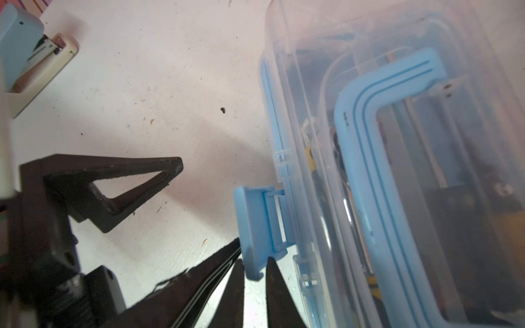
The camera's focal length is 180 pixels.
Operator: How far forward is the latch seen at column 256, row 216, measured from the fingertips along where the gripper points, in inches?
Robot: It's 1.0 inches.
